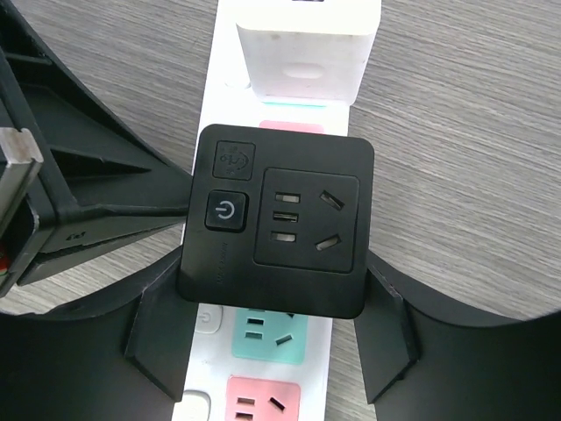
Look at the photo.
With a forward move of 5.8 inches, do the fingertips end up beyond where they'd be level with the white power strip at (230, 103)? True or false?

True

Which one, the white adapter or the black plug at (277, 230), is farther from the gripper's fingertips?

The white adapter

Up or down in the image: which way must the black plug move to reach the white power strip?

Up

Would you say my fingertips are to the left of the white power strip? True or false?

False

